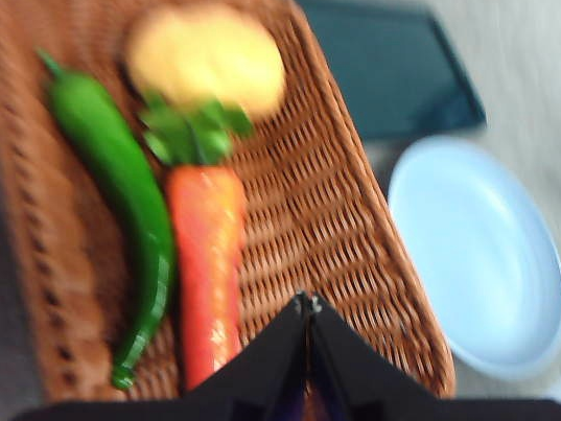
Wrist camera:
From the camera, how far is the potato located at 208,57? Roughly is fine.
0.27m
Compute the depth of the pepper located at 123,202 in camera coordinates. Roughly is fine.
0.25m
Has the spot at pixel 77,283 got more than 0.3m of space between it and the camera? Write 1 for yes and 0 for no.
0
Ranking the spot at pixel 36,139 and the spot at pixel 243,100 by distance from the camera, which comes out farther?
The spot at pixel 243,100
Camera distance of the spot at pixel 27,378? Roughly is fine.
0.23m
